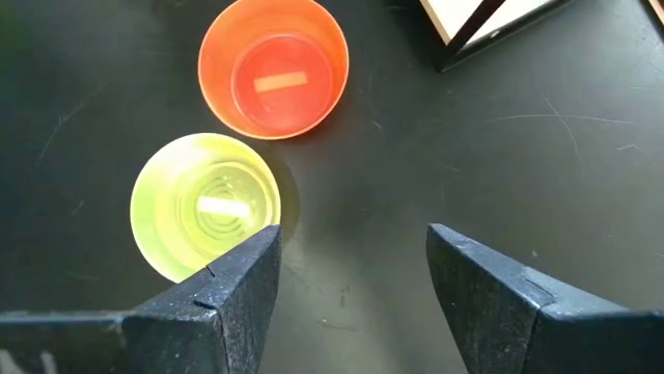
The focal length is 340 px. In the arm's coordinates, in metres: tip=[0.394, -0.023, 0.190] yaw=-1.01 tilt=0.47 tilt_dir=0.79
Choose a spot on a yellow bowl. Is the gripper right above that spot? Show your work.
Yellow bowl: pixel (205, 202)
Going straight down, the gripper lands at: (366, 228)
Error right in the image ≈ -0.141 m
Error up in the image ≈ 0.024 m
Image right, in the arm's axes = (cos(yaw), sin(yaw)) = (cos(-1.01), sin(-1.01)) = (0.532, -0.847)
Image up, in the arm's axes = (-sin(yaw), cos(yaw)) = (0.847, 0.532)
Move = error right * image right + error up * image up = -0.141 * (0.532, -0.847) + 0.024 * (0.847, 0.532) = (-0.055, 0.132) m
Goal = tip + move = (0.394, -0.023) + (-0.055, 0.132) = (0.339, 0.109) m
Length of the move = sqrt((-0.055)^2 + 0.132^2) = 0.143 m
Lined up (within 0.02 m)? 0.143 >= 0.02, so no
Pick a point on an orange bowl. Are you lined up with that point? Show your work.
Orange bowl: pixel (273, 56)
Going straight down, the gripper lands at: (366, 228)
Error right in the image ≈ -0.081 m
Error up in the image ≈ 0.153 m
Image right, in the arm's axes = (cos(yaw), sin(yaw)) = (cos(-1.01), sin(-1.01)) = (0.532, -0.847)
Image up, in the arm's axes = (-sin(yaw), cos(yaw)) = (0.847, 0.532)
Move = error right * image right + error up * image up = -0.081 * (0.532, -0.847) + 0.153 * (0.847, 0.532) = (0.086, 0.150) m
Goal = tip + move = (0.394, -0.023) + (0.086, 0.150) = (0.480, 0.127) m
Length of the move = sqrt(0.086^2 + 0.150^2) = 0.173 m
Lined up (within 0.02 m)? 0.173 >= 0.02, so no
